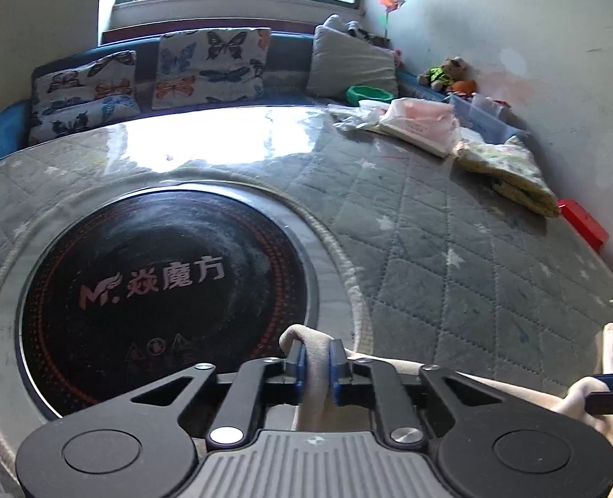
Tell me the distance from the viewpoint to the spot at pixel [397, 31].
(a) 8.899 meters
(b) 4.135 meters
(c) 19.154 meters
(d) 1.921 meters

d

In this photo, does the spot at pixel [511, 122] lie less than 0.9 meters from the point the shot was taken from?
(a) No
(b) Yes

a

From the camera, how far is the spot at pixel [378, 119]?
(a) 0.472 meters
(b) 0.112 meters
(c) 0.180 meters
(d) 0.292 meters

a

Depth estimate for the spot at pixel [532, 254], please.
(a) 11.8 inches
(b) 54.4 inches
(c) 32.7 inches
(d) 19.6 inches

a

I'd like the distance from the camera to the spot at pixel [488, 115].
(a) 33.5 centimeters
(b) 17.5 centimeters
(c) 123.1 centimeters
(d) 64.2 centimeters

c

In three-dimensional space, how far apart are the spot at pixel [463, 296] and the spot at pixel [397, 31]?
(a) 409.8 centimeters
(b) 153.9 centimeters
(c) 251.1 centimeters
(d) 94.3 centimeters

c

